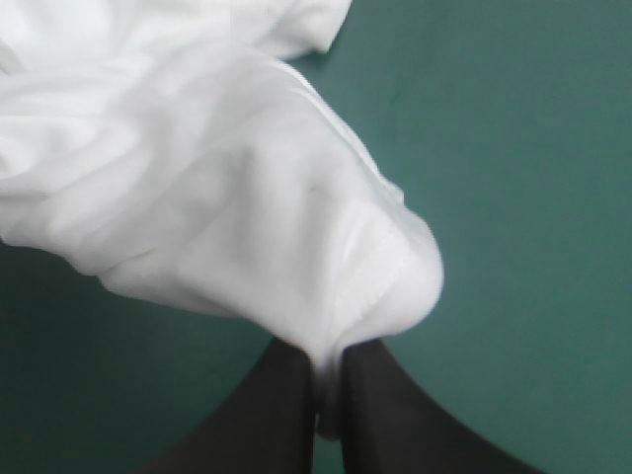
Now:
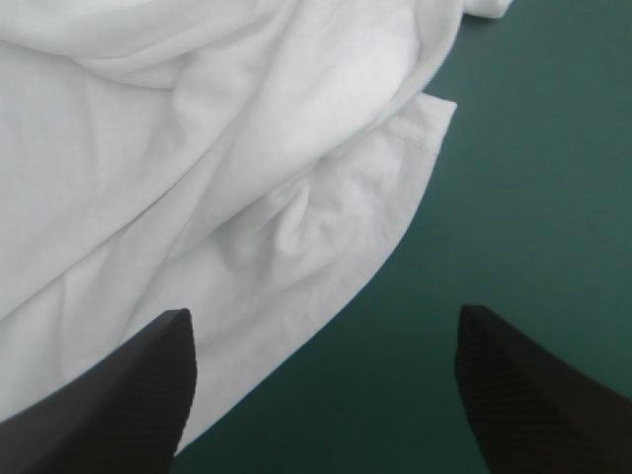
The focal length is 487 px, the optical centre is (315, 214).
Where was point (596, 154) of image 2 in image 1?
[589, 152]
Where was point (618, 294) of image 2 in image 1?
[598, 236]
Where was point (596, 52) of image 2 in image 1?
[591, 99]
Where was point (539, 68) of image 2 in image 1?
[562, 100]
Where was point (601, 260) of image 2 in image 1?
[590, 213]
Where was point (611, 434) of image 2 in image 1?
on the gripper
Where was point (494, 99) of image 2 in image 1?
[538, 110]
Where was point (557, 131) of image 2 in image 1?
[569, 135]
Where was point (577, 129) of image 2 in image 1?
[580, 136]
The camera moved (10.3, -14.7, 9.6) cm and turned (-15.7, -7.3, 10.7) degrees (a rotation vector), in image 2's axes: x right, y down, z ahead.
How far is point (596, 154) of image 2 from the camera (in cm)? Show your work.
Same point in image 1: (589, 152)
Lens distortion: small
With the camera's turn undone = (589, 152) rotated by (15.7, 7.3, -10.7) degrees = (677, -73)
Disparity in y = -73 - 154 = -227 px
Pixels from centre = -73 - 214 = -287 px
Depth = (focal length · move down - pixels from centre · move ahead) / disparity = (487 · (-14.7) - (-287) · 9.6) / (-227) = (-7158.9 - (-2755.2)) / (-227) = -4403.7 / (-227) = 19.4 cm
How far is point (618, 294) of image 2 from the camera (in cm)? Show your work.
Same point in image 1: (598, 236)
Lens distortion: small
With the camera's turn undone = (598, 236) rotated by (15.7, 7.3, -10.7) degrees = (689, 29)
Disparity in y = 29 - 294 = -265 px
Pixels from centre = 29 - 214 = -185 px
Depth = (focal length · move down - pixels from centre · move ahead) / disparity = (487 · (-14.7) - (-185) · 9.6) / (-265) = (-7158.9 - (-1776)) / (-265) = -5382.9 / (-265) = 20.3 cm
